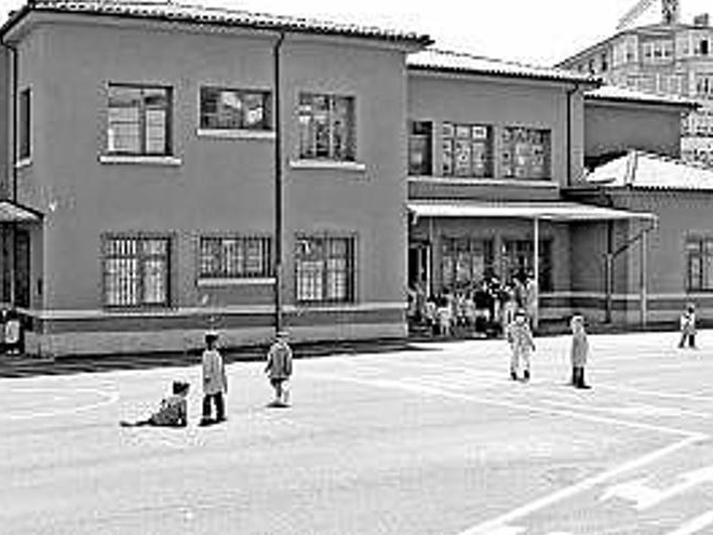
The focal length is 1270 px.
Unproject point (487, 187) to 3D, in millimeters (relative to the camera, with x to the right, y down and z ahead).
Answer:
(3996, -2436, 38841)

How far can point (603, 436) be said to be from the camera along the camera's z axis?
680 inches

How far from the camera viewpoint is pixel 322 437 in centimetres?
1713

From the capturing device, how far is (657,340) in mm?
33719

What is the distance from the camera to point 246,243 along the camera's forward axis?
102 ft

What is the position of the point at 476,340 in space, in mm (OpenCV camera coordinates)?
(3166, 1932, 33530)

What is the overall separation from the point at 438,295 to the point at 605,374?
37.7 feet

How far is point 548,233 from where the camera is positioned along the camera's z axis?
1576 inches

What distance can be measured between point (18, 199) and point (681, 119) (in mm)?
25786

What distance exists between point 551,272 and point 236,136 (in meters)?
13.4

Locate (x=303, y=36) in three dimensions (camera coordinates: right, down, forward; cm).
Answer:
(-134, -577, 3169)

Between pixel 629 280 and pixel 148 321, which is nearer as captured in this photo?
pixel 148 321

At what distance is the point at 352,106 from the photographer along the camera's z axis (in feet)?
108

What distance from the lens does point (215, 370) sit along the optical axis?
60.8 feet

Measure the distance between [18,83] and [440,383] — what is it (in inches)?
541

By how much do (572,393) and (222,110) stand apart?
1280 centimetres

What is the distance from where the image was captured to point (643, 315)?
128ft

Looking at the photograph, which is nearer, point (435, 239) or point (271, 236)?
point (271, 236)

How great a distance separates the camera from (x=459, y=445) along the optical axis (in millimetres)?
16412

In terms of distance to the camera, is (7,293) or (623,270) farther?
(623,270)

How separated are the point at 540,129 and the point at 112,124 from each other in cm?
1562
